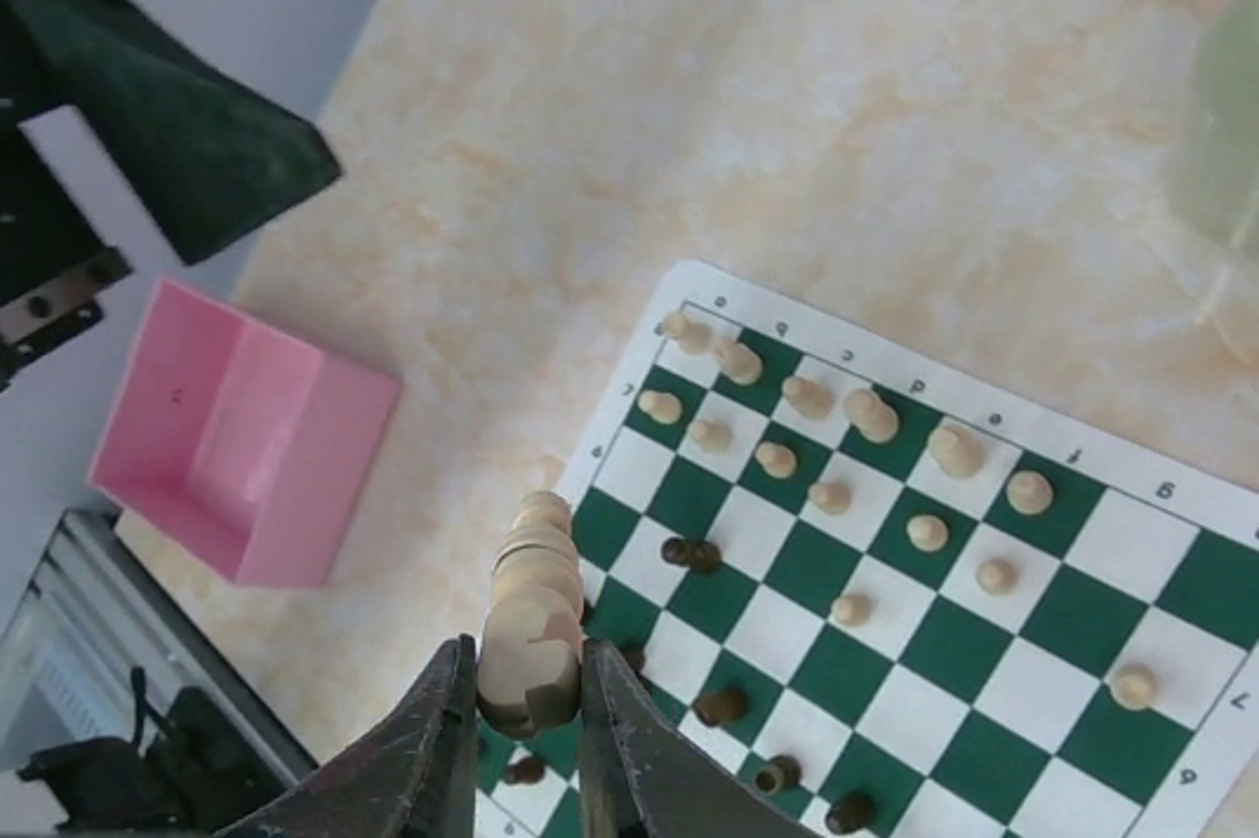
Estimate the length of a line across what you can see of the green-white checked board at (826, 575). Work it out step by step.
Real span ≈ 33.2 cm
Opposite edges: (570, 468), (1250, 753)
Span in pixels = sqrt((1250 - 570)^2 + (753 - 468)^2) = 737 px
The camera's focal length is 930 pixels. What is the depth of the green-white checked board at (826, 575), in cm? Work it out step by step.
Distance from the camera = focal length * real span / span in pixels = 930 * 33.2 / 737 = 41.9 cm
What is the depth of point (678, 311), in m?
0.497
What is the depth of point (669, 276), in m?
0.502
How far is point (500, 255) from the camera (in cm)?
56.1
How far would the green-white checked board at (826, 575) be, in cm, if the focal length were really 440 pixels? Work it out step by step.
Distance from the camera = focal length * real span / span in pixels = 440 * 33.2 / 737 = 19.8 cm
